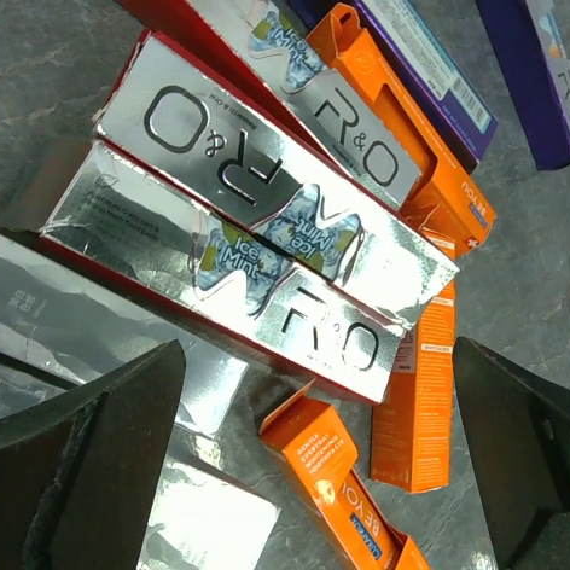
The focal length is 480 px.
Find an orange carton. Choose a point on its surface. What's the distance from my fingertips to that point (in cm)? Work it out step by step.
Where the fingertips would meet: pixel (316, 350), depth ≈ 14.9 cm
Orange carton: pixel (448, 204), depth ≈ 31.9 cm
Ahead = object depth − fingertip depth = 31.9 − 14.9 = 17.0 cm
Right of the fingertips ≈ 8.7 cm
Down from the fingertips ≈ -7.7 cm
Total distance = √(ahead² + right² + down²) = √(17.0² + 8.7² + (-7.7)²) = 20.6 cm
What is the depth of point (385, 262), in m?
0.25
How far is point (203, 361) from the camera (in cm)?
20.4
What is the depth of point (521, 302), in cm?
41.1
